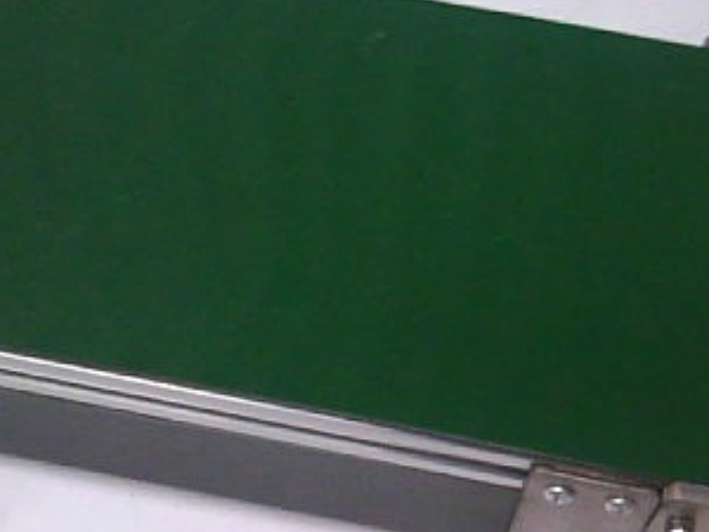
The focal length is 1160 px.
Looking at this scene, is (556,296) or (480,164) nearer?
(556,296)

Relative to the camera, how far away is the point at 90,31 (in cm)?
36.2

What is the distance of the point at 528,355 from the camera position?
0.305 metres

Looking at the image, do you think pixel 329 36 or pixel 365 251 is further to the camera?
pixel 329 36

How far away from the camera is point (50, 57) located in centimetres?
35.6

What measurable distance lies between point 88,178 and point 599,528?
171 mm

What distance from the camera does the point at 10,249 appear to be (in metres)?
0.319

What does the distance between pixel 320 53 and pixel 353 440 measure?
12.6 cm

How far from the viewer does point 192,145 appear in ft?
1.115

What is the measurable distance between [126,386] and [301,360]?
1.80 inches

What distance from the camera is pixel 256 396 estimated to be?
297mm

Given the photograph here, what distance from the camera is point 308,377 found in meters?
0.300

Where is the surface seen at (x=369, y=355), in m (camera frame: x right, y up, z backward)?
(0.004, -0.024, -0.304)

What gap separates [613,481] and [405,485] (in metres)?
0.058

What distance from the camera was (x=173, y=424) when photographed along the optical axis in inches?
12.17

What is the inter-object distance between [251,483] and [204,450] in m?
0.025

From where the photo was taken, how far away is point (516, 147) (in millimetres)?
343

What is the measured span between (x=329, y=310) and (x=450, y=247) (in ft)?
0.129

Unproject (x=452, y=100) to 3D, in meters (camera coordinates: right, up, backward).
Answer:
(0.029, 0.049, -0.352)

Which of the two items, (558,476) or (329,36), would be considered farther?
(329,36)

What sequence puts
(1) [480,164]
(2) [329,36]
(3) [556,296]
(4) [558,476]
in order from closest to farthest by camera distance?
(4) [558,476], (3) [556,296], (1) [480,164], (2) [329,36]

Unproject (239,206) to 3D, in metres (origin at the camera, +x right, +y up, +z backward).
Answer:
(-0.032, 0.016, -0.329)

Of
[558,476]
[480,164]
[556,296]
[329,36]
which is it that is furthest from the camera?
[329,36]
